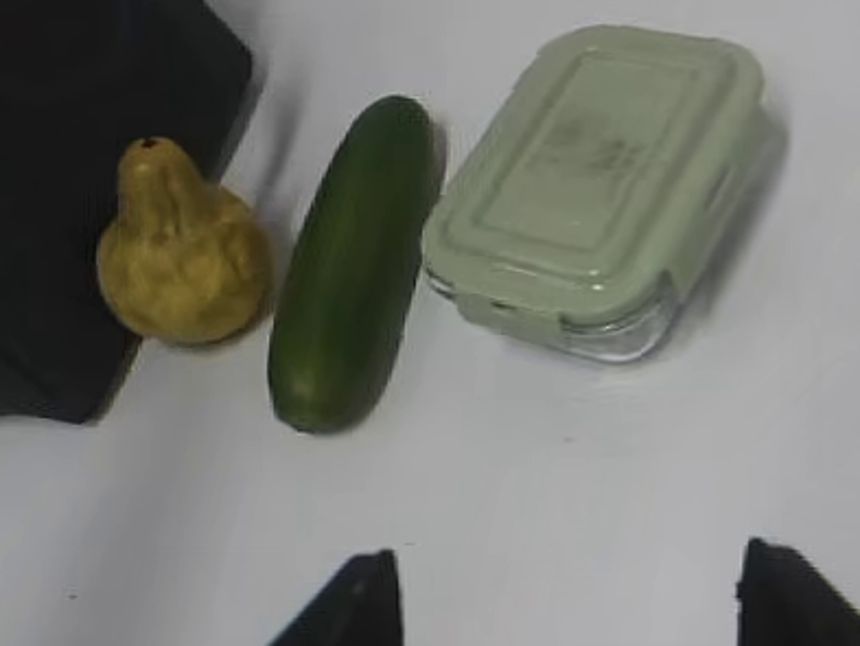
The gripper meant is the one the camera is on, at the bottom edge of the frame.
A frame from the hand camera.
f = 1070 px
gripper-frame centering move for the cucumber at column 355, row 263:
81 mm left / 59 mm down.
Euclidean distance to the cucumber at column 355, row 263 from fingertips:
344 mm.
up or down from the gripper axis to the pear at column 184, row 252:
Down.
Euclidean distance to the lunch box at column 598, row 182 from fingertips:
297 mm.
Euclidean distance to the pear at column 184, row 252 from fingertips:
369 mm.
